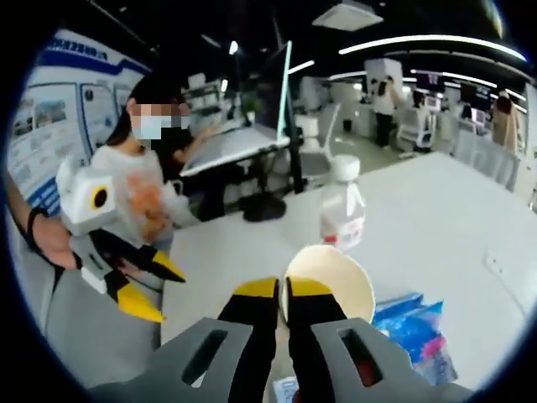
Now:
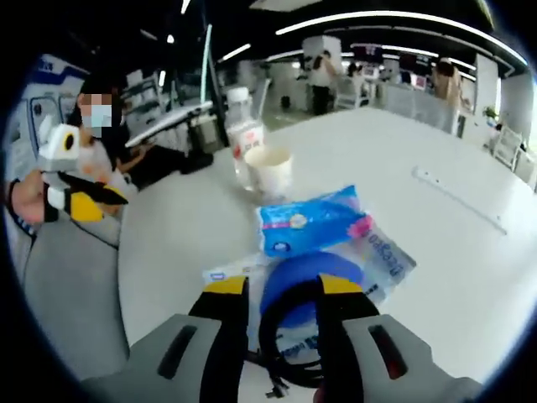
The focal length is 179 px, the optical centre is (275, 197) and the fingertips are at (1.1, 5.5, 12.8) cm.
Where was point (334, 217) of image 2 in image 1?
[414, 334]
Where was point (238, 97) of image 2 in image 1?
[347, 176]
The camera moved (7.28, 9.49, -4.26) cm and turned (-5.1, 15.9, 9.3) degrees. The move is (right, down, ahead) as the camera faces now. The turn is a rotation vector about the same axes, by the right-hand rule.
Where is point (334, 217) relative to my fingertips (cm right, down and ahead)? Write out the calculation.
Same point in image 1: (414, 334)
Lens distortion: too large to triangulate
Estimated depth ≈ 20.4 cm
Right of the camera ≈ 7.0 cm
Down from the camera ≈ 2.4 cm
From the fingertips = (right, down, depth) - fingertips = (7.0, 2.4, 20.4) - (1.1, 5.5, 12.8) = (5.9, -3.1, 7.6) cm
Would closing now pinch that exact spot? no
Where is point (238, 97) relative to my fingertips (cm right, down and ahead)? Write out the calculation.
Same point in image 1: (347, 176)
Lens distortion: too large to triangulate
Estimated depth ≈ 22.3 cm
Right of the camera ≈ -5.3 cm
Down from the camera ≈ -14.2 cm
From the fingertips = (right, down, depth) - fingertips = (-5.3, -14.2, 22.3) - (1.1, 5.5, 12.8) = (-6.4, -19.7, 9.5) cm
Would closing now pinch that exact spot? no
